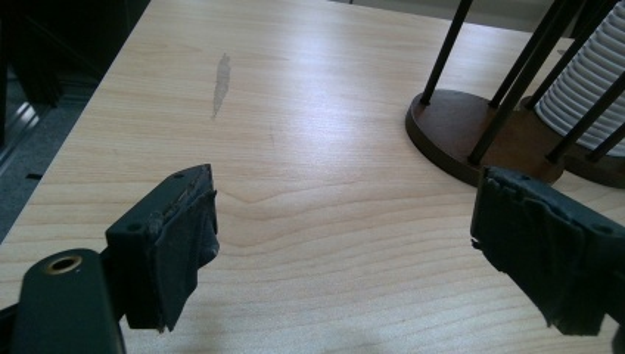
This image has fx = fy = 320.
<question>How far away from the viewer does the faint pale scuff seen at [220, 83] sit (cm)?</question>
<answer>22.4 centimeters</answer>
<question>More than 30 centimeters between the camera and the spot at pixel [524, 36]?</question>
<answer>Yes</answer>
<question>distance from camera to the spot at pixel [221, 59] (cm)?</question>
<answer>24.9 centimeters</answer>
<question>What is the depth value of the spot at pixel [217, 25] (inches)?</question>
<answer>11.7 inches</answer>
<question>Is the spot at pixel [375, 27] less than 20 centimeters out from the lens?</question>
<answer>No</answer>
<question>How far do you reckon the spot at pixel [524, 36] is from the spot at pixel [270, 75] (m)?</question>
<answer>0.452 meters</answer>
